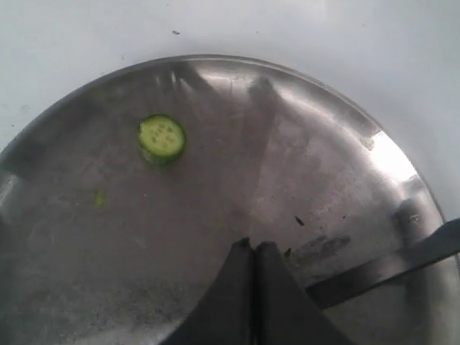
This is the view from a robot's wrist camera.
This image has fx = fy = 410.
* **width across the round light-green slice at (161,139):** 25 mm
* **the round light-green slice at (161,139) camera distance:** 223 mm
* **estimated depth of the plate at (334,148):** 263 mm
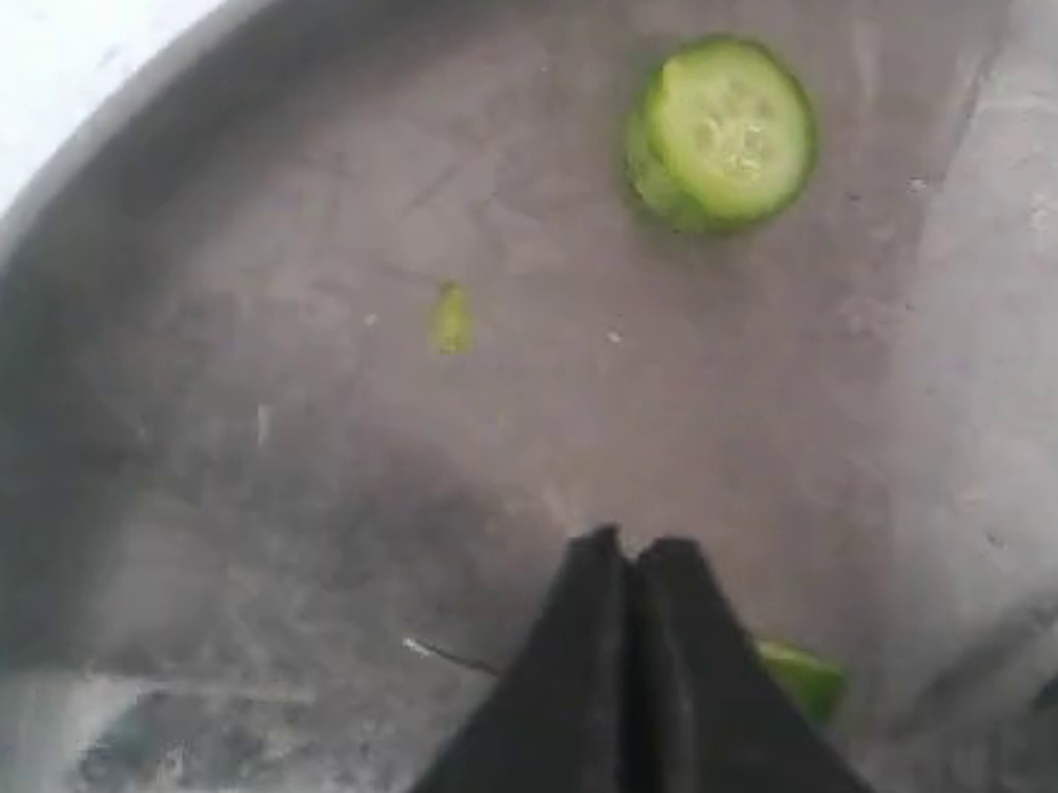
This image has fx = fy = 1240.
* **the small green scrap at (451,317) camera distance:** 169 mm
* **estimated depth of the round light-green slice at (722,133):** 171 mm
